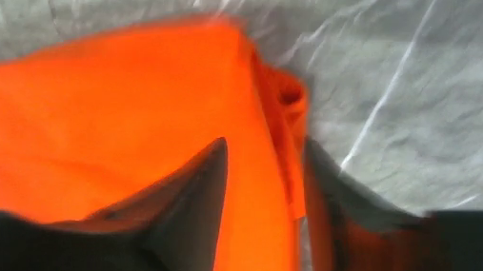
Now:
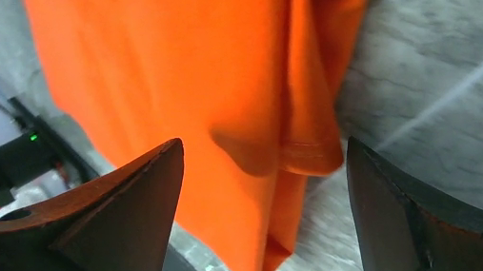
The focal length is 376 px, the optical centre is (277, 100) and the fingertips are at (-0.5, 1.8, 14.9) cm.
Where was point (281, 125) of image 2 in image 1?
[287, 191]
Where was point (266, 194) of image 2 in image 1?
[285, 236]
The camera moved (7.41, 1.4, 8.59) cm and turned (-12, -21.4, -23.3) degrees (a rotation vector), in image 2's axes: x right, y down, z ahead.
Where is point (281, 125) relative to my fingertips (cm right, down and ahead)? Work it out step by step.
Match in image 1: (287, 191)
Lens distortion: small
Without the rotation = (287, 191) rotated by (12, 21.4, 23.3) degrees = (406, 141)
Disparity in x = 406 - 281 = 125 px
Pixels from centre = 406 - 277 = 129 px
Depth = (focal length · move right - pixels from centre · move ahead) / disparity = (376 · 7.41 - 129 · 8.59) / 125 = (2786.16 - 1108.11) / 125 = 1678.05 / 125 = 13.4 cm
Right of the camera = (x - centre x) · depth / focal length = (281 - 277) · 13.4 / 376 = 0.1 cm
Down from the camera = (y - centre y) · depth / focal length = (125 - 100) · 13.4 / 376 = 0.9 cm
From the fingertips = (right, down, depth) - fingertips = (0.1, 0.9, 13.4) - (-0.5, 1.8, 14.9) = (0.6, -0.9, -1.5) cm
Would the fingertips close on that exact spot? maybe
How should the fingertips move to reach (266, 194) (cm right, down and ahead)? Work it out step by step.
Match in image 1: (285, 236)
Lens distortion: small
Without the rotation = (285, 236) rotated by (12, 21.4, 23.3) degrees = (385, 179)
Disparity in x = 385 - 266 = 119 px
Pixels from centre = 385 - 277 = 108 px
Depth = (focal length · move right - pixels from centre · move ahead) / disparity = (376 · 7.41 - 108 · 8.59) / 119 = (2786.16 - 927.72) / 119 = 1858.44 / 119 = 15.6 cm
Right of the camera = (x - centre x) · depth / focal length = (266 - 277) · 15.6 / 376 = -0.5 cm
Down from the camera = (y - centre y) · depth / focal length = (194 - 100) · 15.6 / 376 = 3.9 cm
From the fingertips = (right, down, depth) - fingertips = (-0.5, 3.9, 15.6) - (-0.5, 1.8, 14.9) = (0.0, 2.1, 0.7) cm
Would the fingertips close on that exact spot? no
